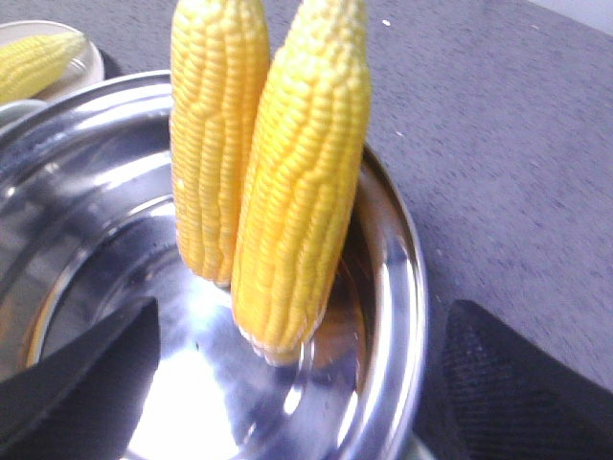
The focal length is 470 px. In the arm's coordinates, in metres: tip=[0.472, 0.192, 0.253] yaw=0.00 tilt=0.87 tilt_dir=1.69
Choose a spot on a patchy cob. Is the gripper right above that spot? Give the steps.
Patchy cob: pixel (311, 122)
Where the gripper would land: (339, 397)
Gap right in the picture: about -0.001 m
Gap up in the picture: about 0.080 m
Picture right, in the arm's axes = (cos(yaw), sin(yaw)) = (cos(0.00), sin(0.00)) = (1.000, 0.000)
Picture up, in the arm's axes = (-sin(yaw), cos(yaw)) = (0.000, 1.000)
Move = gap right * picture right + gap up * picture up = -0.001 * (1.000, 0.000) + 0.080 * (0.000, 1.000) = (-0.001, 0.080) m
New position = tip + move = (0.472, 0.192) + (-0.001, 0.080) = (0.471, 0.272) m
Length of the move = sqrt((-0.001)^2 + 0.080^2) = 0.080 m
Lined up (within 0.02 m)? 0.080 >= 0.02, so no
